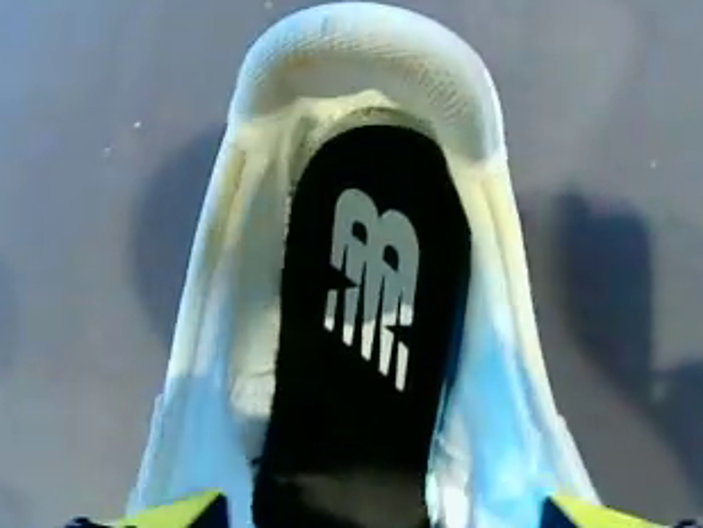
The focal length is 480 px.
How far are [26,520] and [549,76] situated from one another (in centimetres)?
35.6

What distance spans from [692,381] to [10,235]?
1.120 ft

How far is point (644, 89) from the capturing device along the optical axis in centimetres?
18.0

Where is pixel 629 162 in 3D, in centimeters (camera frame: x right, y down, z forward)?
(11.9, -4.7, 18.1)

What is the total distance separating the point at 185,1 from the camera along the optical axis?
0.189 m

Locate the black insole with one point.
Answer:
(358, 374)

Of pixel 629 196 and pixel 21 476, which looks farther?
pixel 21 476

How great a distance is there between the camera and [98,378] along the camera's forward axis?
19.7cm

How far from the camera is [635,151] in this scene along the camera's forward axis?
181 millimetres

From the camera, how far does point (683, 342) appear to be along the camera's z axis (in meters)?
0.182

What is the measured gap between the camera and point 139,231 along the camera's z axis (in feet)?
0.634

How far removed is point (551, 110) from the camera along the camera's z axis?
0.183 metres

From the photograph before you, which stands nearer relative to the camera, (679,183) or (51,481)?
(679,183)

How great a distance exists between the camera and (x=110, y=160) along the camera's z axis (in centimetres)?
19.3

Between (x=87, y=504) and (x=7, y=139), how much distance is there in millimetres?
191

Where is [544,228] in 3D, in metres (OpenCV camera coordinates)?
(0.078, -0.016, 0.185)

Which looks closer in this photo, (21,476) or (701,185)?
(701,185)
